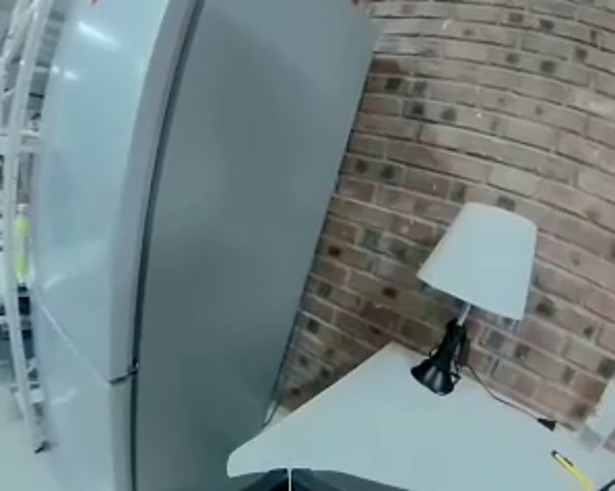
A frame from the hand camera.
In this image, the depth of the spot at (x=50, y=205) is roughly 52.3 centimeters.
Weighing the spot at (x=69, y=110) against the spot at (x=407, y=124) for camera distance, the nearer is the spot at (x=69, y=110).
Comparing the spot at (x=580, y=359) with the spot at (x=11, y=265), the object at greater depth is the spot at (x=11, y=265).
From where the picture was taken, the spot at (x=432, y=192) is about 74.2 centimeters away.
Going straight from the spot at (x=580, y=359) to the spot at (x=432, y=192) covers 50.8 centimeters.
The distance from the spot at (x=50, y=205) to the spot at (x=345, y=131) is 66.2 centimeters.
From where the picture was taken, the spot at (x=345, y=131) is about 76.5 centimeters away.
